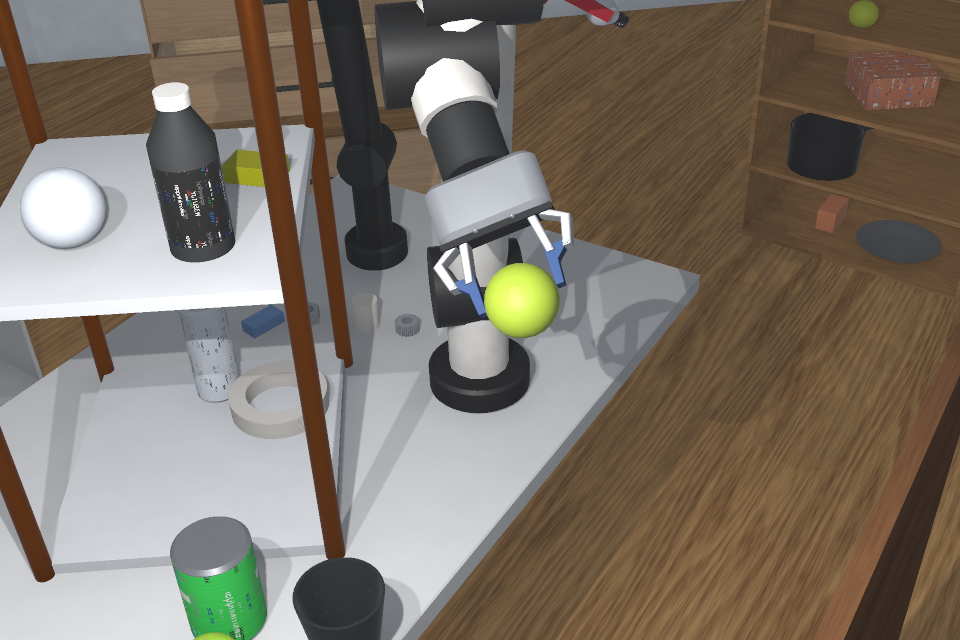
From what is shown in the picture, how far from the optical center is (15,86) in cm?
115.7

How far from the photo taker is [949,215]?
245.2 centimetres

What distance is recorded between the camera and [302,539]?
1151 millimetres

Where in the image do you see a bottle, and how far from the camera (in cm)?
(188,178), 94.6 cm

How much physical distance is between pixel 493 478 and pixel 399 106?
44.6 centimetres

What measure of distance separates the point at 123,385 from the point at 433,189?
599mm

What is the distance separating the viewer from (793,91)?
2570 millimetres

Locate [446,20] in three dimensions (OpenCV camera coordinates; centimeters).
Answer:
(-2.9, -25.8, 95.8)

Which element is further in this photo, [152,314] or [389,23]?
[152,314]

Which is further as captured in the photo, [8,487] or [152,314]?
[152,314]

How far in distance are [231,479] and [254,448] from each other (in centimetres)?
5.2

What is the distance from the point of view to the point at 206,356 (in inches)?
50.68

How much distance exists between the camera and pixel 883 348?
2.385 meters

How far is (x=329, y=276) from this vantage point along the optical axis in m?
1.321

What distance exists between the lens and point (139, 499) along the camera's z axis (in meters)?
1.205

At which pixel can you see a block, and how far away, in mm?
[262, 321], 1461 mm

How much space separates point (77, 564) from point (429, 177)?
4.392ft

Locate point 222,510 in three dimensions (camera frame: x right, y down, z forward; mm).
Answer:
(-275, 204, 1188)

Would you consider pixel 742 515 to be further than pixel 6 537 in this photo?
Yes
